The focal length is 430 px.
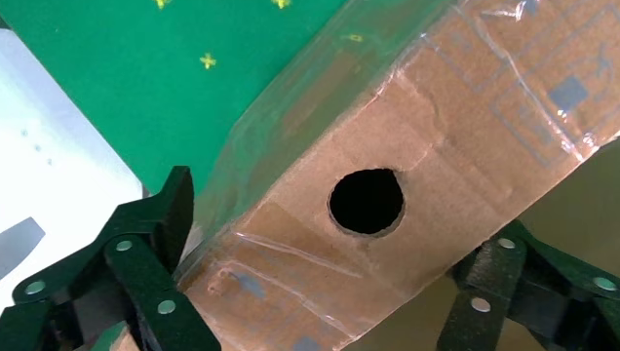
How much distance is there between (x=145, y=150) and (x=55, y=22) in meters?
0.14

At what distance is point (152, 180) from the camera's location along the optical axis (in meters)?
0.39

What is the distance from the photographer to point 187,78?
35.3cm

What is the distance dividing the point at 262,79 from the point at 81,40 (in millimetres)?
165

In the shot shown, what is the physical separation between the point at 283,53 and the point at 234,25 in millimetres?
45

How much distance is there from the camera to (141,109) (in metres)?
0.37

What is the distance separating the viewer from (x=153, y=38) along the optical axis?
0.34 m

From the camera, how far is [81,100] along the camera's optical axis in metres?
0.37

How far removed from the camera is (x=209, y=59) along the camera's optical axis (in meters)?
0.34

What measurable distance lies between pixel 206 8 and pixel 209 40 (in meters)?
0.03

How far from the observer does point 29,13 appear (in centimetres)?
35.1

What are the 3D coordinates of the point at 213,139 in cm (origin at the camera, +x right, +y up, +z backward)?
(-8.6, 3.2, -37.0)

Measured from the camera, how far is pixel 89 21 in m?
0.35

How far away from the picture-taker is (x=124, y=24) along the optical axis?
1.128 feet

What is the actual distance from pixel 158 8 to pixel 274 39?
0.10m

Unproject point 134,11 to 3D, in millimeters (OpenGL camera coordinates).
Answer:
(-146, 137, -339)

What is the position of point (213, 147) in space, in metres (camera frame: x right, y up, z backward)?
(-0.087, 0.025, -0.373)
